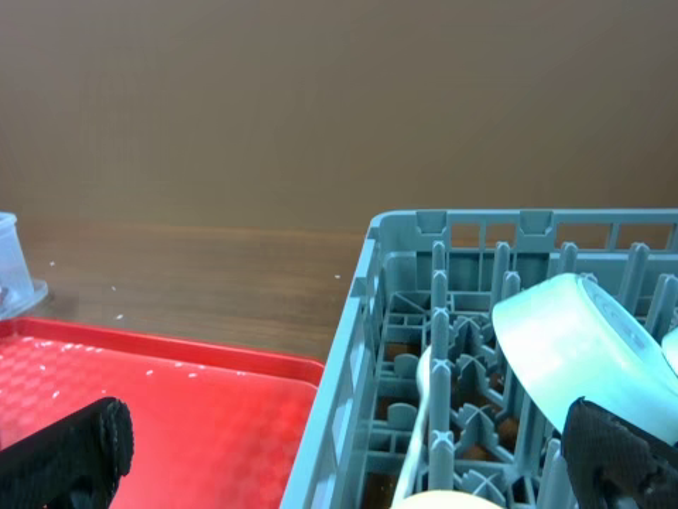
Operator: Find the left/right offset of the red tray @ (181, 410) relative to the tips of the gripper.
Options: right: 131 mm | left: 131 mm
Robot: left: 131 mm
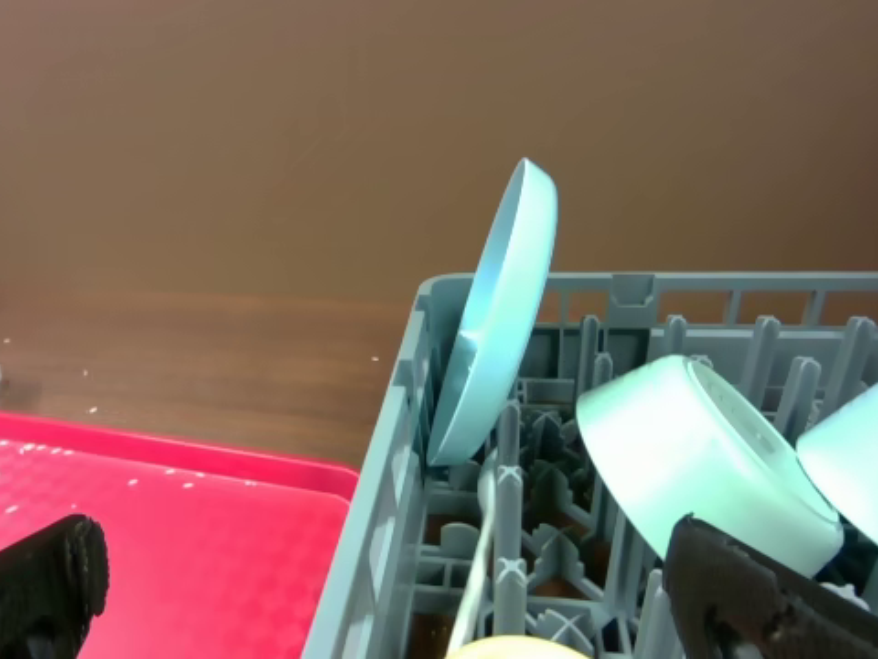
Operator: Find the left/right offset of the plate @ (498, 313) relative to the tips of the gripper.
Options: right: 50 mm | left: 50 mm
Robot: right: 50 mm
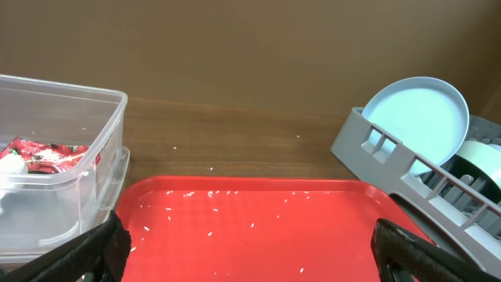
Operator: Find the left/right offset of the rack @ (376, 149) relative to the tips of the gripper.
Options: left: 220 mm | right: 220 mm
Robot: right: 220 mm
